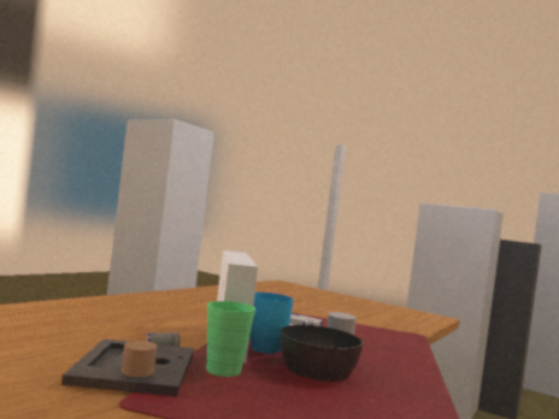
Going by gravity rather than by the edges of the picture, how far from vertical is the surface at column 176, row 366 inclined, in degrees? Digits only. 89
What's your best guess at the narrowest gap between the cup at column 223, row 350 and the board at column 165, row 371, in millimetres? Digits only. 24
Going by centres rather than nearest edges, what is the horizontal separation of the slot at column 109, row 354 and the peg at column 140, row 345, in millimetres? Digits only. 73
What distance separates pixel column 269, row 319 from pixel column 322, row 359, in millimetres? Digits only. 130
